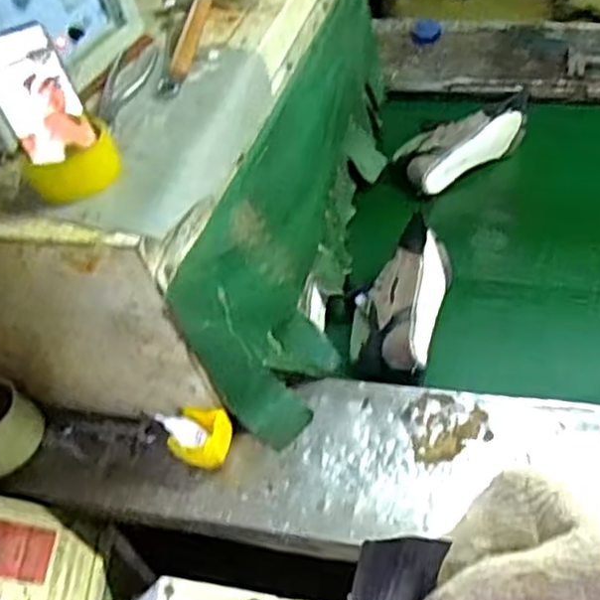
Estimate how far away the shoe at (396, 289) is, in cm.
112.5
